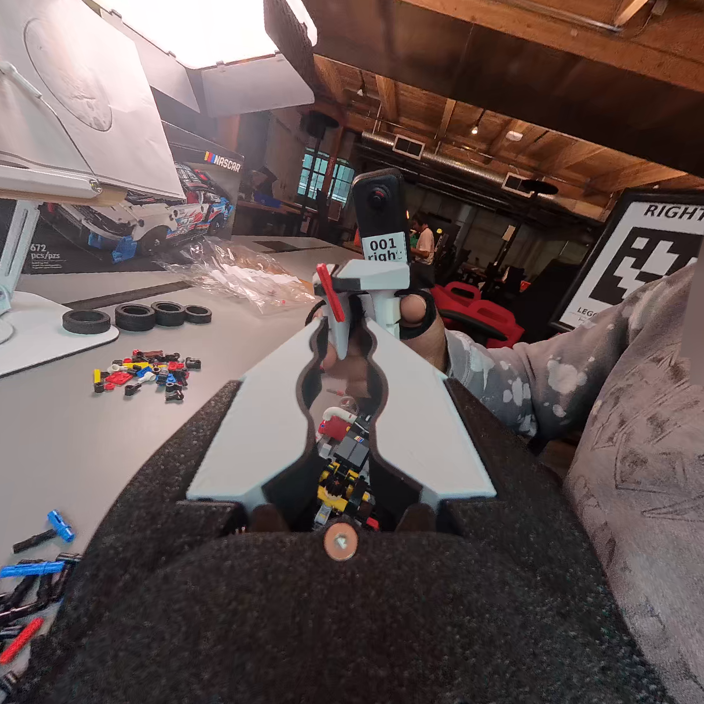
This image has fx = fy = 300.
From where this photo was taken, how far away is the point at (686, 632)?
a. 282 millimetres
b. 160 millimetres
b
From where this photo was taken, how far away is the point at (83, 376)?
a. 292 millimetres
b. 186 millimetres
a
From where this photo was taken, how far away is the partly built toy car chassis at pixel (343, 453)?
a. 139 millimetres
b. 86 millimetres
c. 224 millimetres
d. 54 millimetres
c
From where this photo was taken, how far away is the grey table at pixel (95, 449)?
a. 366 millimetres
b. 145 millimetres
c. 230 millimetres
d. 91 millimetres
c
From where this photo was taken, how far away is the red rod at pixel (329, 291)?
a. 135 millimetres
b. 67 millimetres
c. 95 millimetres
a
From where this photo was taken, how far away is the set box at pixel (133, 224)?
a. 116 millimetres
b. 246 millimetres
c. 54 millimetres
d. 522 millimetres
d
